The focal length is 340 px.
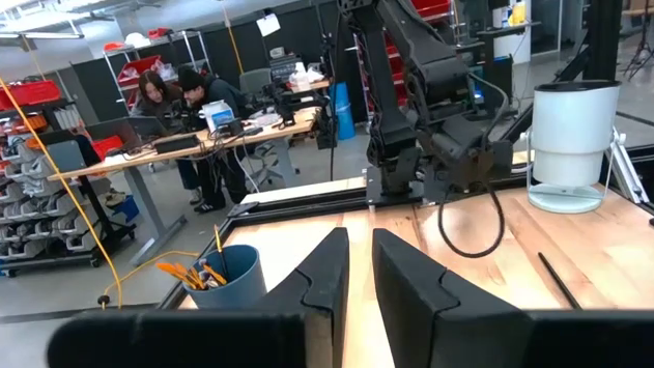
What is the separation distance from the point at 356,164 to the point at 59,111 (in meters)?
2.37

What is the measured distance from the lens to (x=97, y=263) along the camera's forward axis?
101.71 inches

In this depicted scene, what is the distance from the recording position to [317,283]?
0.225 feet

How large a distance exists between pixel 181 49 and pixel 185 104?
193.3cm

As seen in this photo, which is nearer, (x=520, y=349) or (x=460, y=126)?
(x=520, y=349)

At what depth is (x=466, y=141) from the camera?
1.345ft

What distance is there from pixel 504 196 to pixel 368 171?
0.30 metres

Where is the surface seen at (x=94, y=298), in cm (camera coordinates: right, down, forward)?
(-151.5, 74.4, 217.5)

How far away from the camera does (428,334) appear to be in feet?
0.20

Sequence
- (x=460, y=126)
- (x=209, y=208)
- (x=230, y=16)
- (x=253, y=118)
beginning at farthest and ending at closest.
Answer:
1. (x=230, y=16)
2. (x=209, y=208)
3. (x=253, y=118)
4. (x=460, y=126)

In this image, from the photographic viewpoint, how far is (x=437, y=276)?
71mm

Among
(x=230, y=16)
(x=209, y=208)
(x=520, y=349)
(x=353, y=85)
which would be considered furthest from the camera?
(x=230, y=16)

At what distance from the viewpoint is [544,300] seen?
38.5cm

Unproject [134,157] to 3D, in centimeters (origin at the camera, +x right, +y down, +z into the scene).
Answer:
(-125.1, -17.5, 217.8)

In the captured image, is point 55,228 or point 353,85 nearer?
point 55,228

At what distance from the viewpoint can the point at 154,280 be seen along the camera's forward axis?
2224 millimetres

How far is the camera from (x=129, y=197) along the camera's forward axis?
308.2cm

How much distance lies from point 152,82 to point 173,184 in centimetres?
159.1

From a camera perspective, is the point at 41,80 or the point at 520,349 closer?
the point at 520,349

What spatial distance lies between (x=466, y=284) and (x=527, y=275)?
1.439 ft

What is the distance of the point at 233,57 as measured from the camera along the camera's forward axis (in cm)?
403.0

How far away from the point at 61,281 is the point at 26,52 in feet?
13.09

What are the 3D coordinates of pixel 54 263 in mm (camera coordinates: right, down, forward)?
(-2130, 624, 2609)
